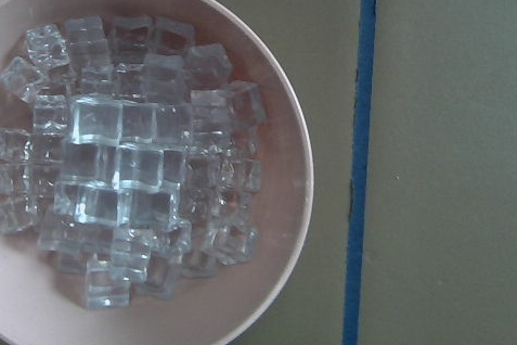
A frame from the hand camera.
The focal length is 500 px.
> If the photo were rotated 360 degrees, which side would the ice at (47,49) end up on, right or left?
left
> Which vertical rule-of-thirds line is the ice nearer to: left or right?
left
